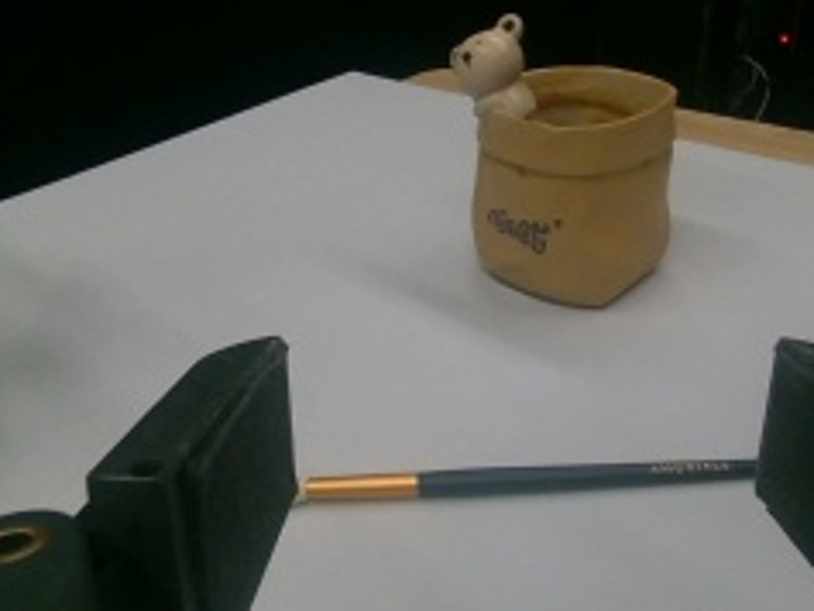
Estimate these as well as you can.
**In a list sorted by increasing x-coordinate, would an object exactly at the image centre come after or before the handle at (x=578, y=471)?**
before

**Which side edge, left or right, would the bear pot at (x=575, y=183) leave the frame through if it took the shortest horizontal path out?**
right

